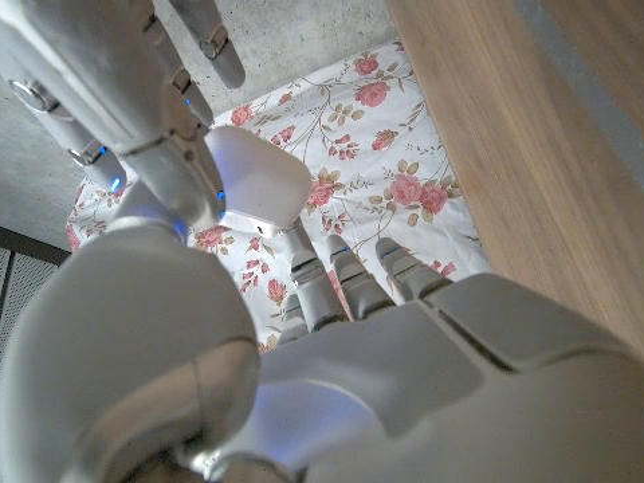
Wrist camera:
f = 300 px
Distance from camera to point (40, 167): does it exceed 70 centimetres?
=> Yes
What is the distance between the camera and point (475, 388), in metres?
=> 0.055 metres
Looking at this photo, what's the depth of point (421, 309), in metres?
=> 0.081 metres
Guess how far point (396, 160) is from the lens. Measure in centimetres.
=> 57.4 centimetres
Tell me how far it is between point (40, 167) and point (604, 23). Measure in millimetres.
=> 1282 millimetres
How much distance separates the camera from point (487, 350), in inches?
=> 2.4 inches
